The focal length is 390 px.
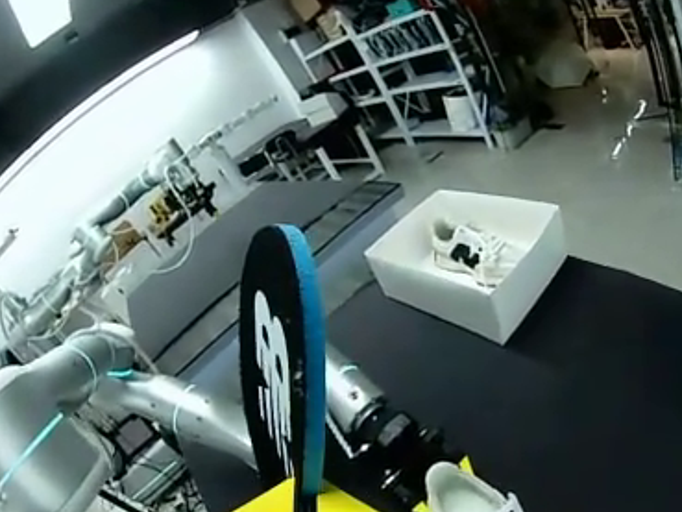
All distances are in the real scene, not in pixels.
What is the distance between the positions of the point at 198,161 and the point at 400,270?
3.770 m

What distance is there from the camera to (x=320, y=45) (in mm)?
4721

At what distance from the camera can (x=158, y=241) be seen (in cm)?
391.9

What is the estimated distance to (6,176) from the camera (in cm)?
319.4

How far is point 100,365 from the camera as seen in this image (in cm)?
55.5

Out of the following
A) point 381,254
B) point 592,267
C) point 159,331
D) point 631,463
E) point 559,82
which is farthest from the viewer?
point 559,82

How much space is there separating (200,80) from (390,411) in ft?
15.992

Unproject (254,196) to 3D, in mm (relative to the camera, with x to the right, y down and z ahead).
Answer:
(-574, -412, 2567)

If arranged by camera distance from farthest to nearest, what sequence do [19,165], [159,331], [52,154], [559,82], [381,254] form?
[559,82] → [52,154] → [19,165] → [159,331] → [381,254]

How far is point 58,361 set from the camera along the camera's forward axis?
0.424m

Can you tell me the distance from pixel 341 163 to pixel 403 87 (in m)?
1.164

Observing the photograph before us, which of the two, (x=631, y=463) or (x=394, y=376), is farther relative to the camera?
(x=394, y=376)

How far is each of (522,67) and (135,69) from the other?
4596 mm

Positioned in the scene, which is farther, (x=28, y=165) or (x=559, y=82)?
(x=559, y=82)

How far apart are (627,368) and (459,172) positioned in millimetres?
2962

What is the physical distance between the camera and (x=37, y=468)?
26.1 centimetres

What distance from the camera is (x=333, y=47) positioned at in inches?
169.65

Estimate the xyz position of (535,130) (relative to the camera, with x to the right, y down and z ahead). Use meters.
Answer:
(1.899, -1.322, 3.371)

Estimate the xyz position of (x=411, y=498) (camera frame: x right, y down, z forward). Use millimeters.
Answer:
(113, 352, 489)

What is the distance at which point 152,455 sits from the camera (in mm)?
1647

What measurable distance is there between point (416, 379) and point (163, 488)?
1.782m

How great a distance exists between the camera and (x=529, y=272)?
0.703 m

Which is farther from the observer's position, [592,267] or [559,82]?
[559,82]
